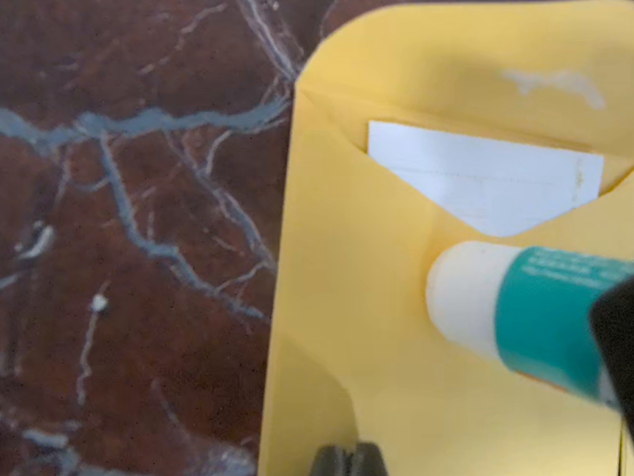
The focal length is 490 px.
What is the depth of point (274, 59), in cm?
9.1
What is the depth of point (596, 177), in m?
0.132
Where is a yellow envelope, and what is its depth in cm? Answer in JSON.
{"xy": [499, 451], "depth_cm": 11.7}
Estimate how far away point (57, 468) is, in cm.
7.6
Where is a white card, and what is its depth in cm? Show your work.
Pixel: (504, 185)
Edge pixels: (474, 227), (487, 138)
Size in the image = sqrt((487 - 474)^2 + (227 - 138)^2) = 90 px
Actual size ≈ 2.0 cm
Depth = focal length * actual size / size in the image = 490 * 2.0 / 90 = 10.9 cm
